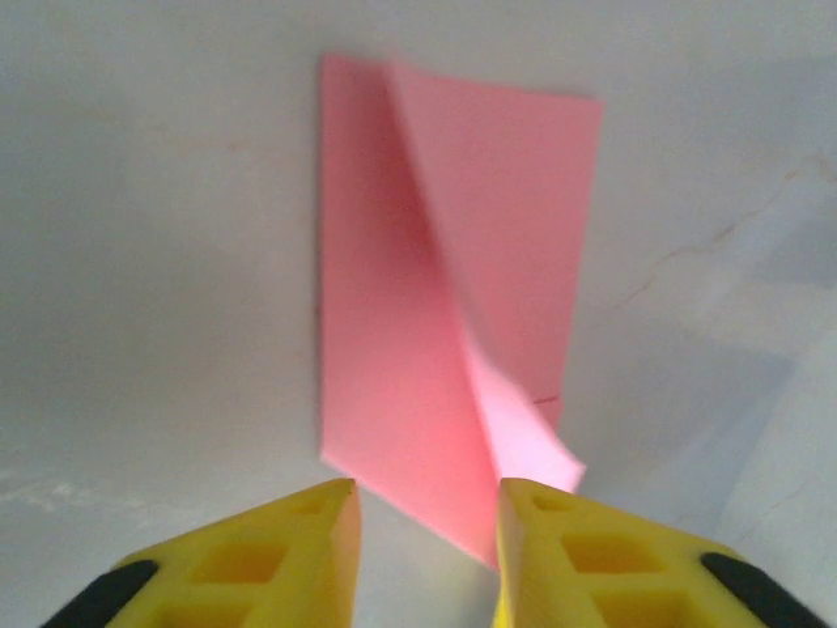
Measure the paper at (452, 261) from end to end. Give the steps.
Actual span ≈ 14.2 cm
Edges: (439, 533), (462, 81)
Span in the image = √((462 - 439)² + (533 - 81)²) = 453 px
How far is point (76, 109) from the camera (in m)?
0.090
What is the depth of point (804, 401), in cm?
36.7
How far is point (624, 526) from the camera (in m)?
0.071
